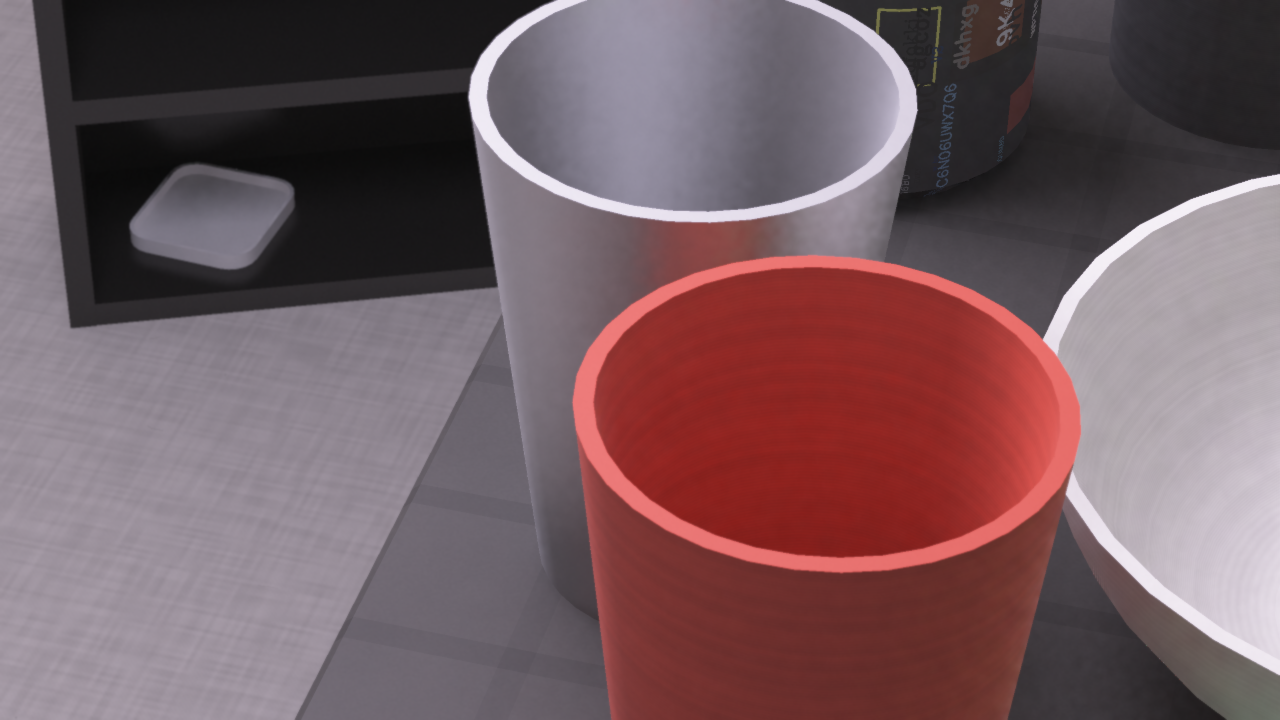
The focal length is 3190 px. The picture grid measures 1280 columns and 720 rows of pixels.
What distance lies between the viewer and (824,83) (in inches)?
22.90

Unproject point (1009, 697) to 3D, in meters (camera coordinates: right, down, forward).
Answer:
(0.056, 0.051, 0.487)

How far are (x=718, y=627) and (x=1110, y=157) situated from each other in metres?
0.301

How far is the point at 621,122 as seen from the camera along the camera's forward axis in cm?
59.5

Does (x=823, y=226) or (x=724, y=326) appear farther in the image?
(x=823, y=226)

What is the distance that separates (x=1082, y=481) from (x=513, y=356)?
10.6 cm

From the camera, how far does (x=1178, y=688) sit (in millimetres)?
588

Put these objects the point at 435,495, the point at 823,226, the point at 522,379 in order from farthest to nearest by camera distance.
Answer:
1. the point at 435,495
2. the point at 522,379
3. the point at 823,226

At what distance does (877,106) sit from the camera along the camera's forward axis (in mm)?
568

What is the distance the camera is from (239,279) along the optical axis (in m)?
2.123

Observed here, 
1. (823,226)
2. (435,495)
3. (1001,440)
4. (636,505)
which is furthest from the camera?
(435,495)

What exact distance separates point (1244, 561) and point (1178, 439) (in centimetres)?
2.7

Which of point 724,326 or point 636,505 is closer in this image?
point 636,505

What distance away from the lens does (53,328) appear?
6.909 feet

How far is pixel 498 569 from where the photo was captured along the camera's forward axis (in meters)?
0.611

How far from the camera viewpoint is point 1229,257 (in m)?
0.624

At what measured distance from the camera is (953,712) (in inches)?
18.49

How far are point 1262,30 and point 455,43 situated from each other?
138.2cm

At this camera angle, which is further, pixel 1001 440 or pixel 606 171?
pixel 606 171

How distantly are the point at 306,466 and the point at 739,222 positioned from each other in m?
1.492

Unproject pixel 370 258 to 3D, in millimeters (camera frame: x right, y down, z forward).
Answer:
(-181, -68, 2144)

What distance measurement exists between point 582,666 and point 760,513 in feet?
0.270

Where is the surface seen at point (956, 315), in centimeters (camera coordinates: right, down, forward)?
(4.9, -0.7, 49.3)
